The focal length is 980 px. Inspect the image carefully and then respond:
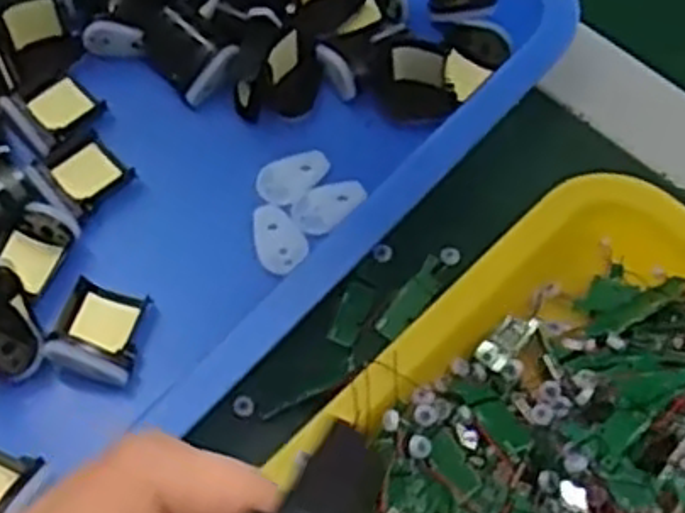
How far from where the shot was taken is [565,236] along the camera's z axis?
424mm

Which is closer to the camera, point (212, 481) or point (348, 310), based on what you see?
point (212, 481)

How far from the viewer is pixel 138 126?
0.475 m

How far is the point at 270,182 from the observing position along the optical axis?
0.453 meters

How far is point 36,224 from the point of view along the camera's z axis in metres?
0.426

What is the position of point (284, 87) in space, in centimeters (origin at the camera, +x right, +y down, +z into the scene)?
(-2.8, -8.2, 47.4)

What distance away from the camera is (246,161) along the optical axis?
46.8 cm

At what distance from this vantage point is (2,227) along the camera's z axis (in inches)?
16.80

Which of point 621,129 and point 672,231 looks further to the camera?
point 621,129

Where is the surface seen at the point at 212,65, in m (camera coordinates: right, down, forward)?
(-0.062, -0.091, 0.467)

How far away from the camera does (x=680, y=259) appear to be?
1.386 ft

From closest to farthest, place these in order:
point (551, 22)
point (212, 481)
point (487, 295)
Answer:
point (212, 481)
point (487, 295)
point (551, 22)

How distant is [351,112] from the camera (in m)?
0.477

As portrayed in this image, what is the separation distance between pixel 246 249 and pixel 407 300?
7.6 centimetres

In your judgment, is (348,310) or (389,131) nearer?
(348,310)

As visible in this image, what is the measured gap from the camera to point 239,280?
1.416 ft

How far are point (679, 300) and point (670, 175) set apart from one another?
0.083 m

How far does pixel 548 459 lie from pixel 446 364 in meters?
0.055

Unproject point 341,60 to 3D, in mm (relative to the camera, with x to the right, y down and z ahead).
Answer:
(-1, -95, 474)

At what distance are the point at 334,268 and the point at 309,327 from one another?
0.036 meters

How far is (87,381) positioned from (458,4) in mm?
261

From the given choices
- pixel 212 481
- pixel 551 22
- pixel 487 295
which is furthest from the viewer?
pixel 551 22

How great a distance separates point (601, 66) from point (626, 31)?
0.329 meters
